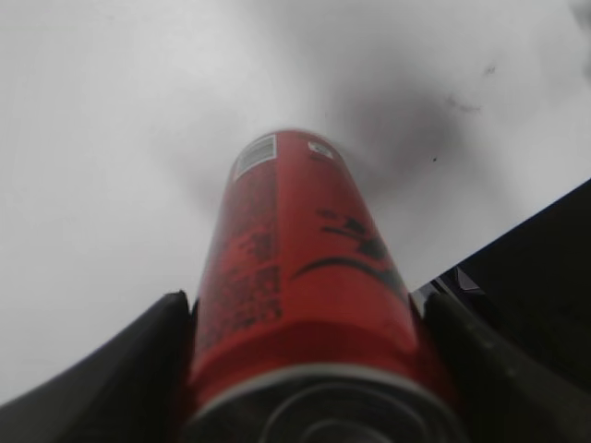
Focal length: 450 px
1. Which is at less depth: pixel (243, 35) or pixel (487, 424)?
pixel (487, 424)
2. Which is at less depth: pixel (500, 207) or pixel (97, 130)?
pixel (97, 130)
3. Camera distance of pixel (463, 149) (mm)? A rough figure will do.
approximately 209mm
4. Any idea how far pixel (97, 130) is from pixel (228, 65) (mm)? A rough figure will do.
approximately 62mm
5. Roughly how far is pixel (487, 424) from pixel (243, 35) in the actual scene (mm)? A rough figure will do.
approximately 156mm
6. How far is pixel (500, 207) located from pixel (110, 216) (mm)? A rough figure will do.
approximately 185mm
